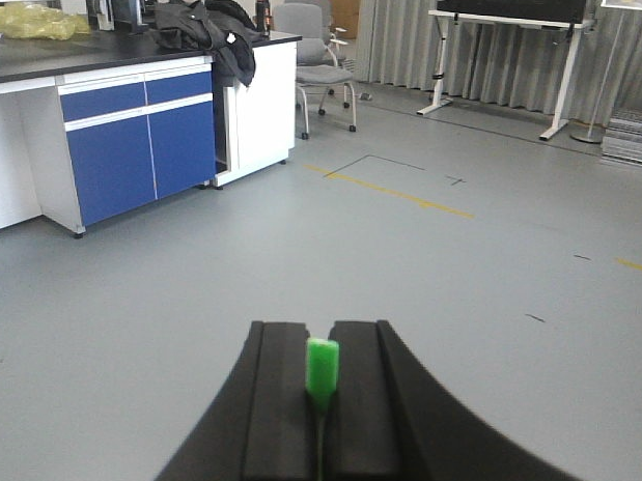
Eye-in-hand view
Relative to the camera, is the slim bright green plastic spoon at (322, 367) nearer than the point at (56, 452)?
yes

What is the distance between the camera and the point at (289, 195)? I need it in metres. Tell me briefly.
2.72m from the camera.

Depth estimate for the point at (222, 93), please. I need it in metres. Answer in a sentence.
It's about 2.56m away.

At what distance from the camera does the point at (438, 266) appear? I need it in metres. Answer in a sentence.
I'd estimate 2.15m.

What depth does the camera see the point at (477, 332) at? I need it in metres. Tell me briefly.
Depth: 1.78m.

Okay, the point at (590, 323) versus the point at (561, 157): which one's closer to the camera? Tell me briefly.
the point at (590, 323)

